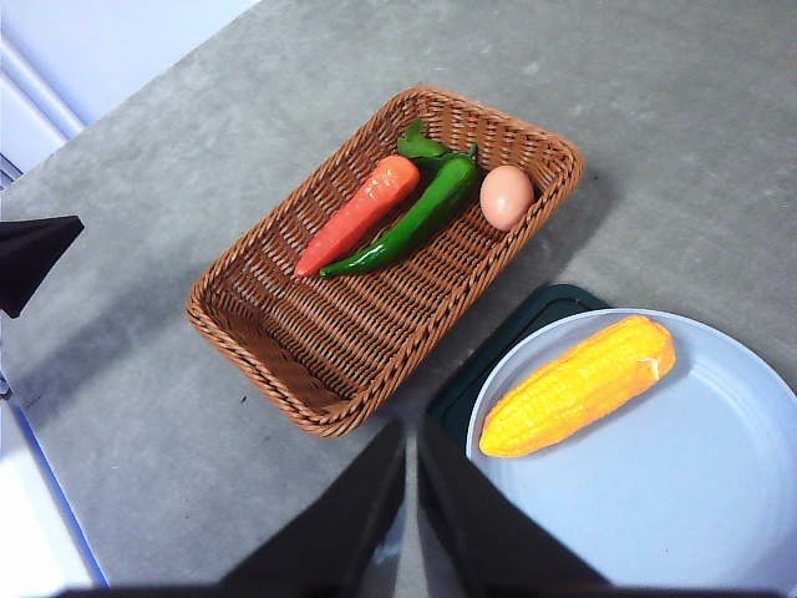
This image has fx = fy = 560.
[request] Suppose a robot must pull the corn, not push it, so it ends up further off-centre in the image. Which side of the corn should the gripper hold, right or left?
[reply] Right
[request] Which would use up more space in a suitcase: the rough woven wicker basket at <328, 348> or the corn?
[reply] The rough woven wicker basket
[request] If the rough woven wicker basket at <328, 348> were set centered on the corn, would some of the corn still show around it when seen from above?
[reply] No
